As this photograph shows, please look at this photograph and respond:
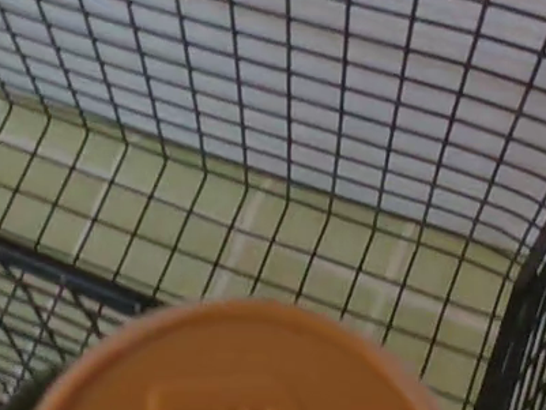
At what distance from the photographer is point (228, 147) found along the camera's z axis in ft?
1.387

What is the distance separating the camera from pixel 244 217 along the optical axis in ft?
1.380

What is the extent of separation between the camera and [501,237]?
0.415m

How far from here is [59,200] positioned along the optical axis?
419 mm

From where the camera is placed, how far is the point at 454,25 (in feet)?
1.044

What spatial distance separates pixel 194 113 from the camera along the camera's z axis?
16.22 inches

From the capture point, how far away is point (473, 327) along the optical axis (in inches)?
16.01

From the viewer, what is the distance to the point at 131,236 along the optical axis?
16.41 inches

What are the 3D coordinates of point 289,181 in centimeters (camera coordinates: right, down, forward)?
(0.5, -0.8, 42.2)

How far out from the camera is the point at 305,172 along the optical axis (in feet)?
1.369
